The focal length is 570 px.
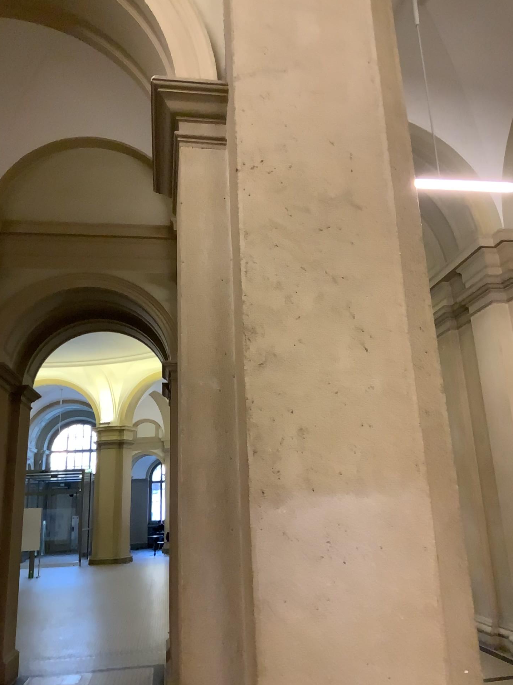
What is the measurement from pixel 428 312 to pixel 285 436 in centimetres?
79

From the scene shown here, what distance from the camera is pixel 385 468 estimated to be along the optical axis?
167 centimetres

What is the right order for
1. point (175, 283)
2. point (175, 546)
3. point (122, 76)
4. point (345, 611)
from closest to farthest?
point (345, 611) → point (175, 546) → point (175, 283) → point (122, 76)

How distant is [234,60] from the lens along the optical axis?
6.79 ft

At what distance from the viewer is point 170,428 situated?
182 centimetres

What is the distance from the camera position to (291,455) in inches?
64.8

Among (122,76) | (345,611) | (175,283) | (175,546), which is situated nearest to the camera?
(345,611)

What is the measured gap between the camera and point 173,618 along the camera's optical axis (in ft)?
5.63

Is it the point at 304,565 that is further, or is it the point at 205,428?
the point at 205,428

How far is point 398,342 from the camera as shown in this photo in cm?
180

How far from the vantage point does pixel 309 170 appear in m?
1.92

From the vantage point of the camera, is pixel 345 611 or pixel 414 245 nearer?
pixel 345 611

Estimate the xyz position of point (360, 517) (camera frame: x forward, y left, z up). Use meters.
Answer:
(1.63, -0.30, -0.49)

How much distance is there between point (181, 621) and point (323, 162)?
152 cm

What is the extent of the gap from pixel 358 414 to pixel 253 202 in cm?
76

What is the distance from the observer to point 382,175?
6.43 feet

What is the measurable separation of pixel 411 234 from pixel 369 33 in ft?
2.63

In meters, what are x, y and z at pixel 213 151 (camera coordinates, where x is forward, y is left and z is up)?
(2.09, 0.16, 0.70)

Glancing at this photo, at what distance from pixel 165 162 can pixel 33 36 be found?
1.36 meters

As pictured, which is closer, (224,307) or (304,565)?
(304,565)

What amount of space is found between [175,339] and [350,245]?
0.65 m

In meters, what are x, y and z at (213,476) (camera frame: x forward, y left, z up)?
(1.78, 0.13, -0.42)

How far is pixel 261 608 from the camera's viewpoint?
1.52 meters
